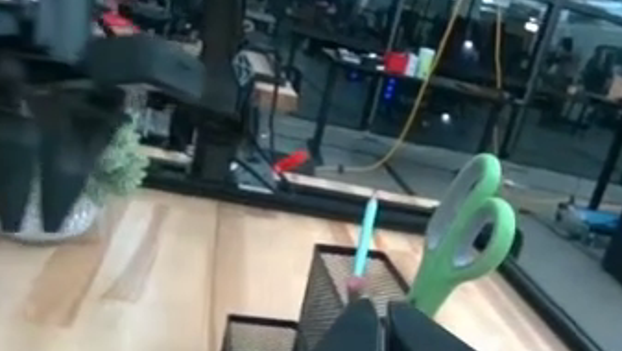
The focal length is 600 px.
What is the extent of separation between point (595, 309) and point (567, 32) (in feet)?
7.606

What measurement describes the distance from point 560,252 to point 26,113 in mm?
3806

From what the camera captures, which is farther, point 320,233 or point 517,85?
point 517,85

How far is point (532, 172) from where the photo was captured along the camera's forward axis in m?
4.686

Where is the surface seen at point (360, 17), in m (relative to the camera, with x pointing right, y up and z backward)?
(0.354, 1.093, -4.258)

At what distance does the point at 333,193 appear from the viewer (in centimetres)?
81.9

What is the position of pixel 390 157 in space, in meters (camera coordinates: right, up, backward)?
(0.618, 0.131, -4.633)

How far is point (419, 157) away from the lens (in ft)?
15.338

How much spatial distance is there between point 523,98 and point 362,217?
4.046 meters

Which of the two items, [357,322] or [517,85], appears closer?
[357,322]

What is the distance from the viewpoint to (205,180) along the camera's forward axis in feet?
2.489

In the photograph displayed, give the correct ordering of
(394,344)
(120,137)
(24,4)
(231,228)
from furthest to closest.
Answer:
(231,228) → (120,137) → (24,4) → (394,344)

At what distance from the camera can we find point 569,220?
411.6cm

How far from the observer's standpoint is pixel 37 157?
0.353 metres

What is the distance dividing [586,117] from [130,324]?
15.481ft

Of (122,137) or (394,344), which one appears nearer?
(394,344)

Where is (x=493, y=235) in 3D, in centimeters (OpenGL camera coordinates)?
(9.2, -3.0, -29.5)

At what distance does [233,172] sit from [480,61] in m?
3.954

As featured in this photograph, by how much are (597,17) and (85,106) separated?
15.559ft

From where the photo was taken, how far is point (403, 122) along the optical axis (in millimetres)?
4602

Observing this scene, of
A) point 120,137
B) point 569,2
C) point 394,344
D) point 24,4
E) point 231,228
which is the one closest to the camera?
point 394,344

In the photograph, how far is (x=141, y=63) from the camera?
0.301m

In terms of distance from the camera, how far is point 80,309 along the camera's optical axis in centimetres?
45.1
